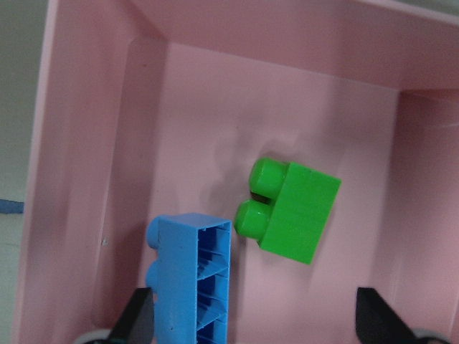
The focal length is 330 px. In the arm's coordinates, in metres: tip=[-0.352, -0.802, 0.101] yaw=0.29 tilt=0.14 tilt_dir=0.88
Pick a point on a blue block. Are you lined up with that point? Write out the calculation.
Blue block: at (188, 275)
Going straight down, the gripper lands at: (233, 241)
Error right in the image: about -0.033 m
Error up in the image: about -0.004 m
Image right, in the arm's axes = (cos(yaw), sin(yaw)) = (cos(0.29), sin(0.29)) = (0.958, 0.286)
Image up, in the arm's axes = (-sin(yaw), cos(yaw)) = (-0.286, 0.958)
Move = error right * image right + error up * image up = -0.033 * (0.958, 0.286) + (-0.004) * (-0.286, 0.958) = (-0.030, -0.013) m
New position = tip + move = (-0.352, -0.802) + (-0.030, -0.013) = (-0.382, -0.815) m
Length of the move = sqrt((-0.030)^2 + (-0.013)^2) = 0.033 m
Lined up (within 0.02 m)? 0.033 >= 0.02, so no
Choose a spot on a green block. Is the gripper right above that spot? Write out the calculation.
Green block: at (285, 223)
Going straight down, the gripper lands at: (233, 241)
Error right in the image: about 0.033 m
Error up in the image: about 0.019 m
Image right, in the arm's axes = (cos(yaw), sin(yaw)) = (cos(0.29), sin(0.29)) = (0.958, 0.286)
Image up, in the arm's axes = (-sin(yaw), cos(yaw)) = (-0.286, 0.958)
Move = error right * image right + error up * image up = 0.033 * (0.958, 0.286) + 0.019 * (-0.286, 0.958) = (0.026, 0.028) m
New position = tip + move = (-0.352, -0.802) + (0.026, 0.028) = (-0.326, -0.774) m
Length of the move = sqrt(0.026^2 + 0.028^2) = 0.038 m
Lined up (within 0.02 m)? 0.038 >= 0.02, so no
